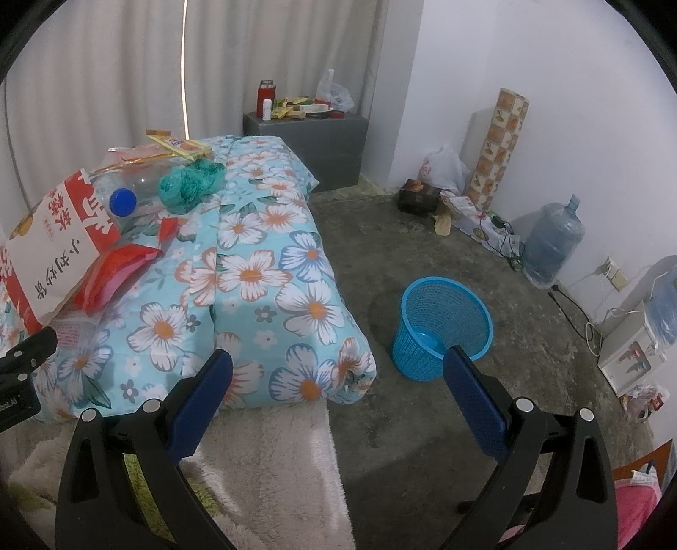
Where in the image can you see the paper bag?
[47, 254]

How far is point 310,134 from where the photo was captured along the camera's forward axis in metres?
1.039

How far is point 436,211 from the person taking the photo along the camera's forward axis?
121.7 cm

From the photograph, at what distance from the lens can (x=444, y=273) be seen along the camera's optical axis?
3.263 feet

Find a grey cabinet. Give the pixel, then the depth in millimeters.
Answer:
(313, 140), 1070 millimeters

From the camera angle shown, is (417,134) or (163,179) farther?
(417,134)

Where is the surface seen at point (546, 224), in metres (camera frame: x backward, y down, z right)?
(-0.904, -0.262, 0.990)

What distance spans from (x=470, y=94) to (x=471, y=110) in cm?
11.3

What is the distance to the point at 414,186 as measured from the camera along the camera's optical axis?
4.093 feet

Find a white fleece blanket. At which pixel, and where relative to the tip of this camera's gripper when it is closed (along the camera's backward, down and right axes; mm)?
[271, 466], offset (-31, 107, -51)

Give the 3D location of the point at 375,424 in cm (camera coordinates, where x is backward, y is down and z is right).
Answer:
(-59.3, 37.0, 10.3)

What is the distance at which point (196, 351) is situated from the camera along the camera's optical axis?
0.581 ft

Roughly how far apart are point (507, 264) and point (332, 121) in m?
1.089

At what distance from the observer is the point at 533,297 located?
963 mm

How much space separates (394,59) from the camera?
94.0 centimetres

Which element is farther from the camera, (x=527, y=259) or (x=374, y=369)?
(x=527, y=259)

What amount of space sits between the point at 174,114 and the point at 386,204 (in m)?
1.153

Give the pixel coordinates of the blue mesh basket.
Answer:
(442, 324)

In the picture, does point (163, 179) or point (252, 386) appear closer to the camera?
point (252, 386)

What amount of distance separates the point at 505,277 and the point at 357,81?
4.423 feet

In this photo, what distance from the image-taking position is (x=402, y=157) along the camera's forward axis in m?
1.264
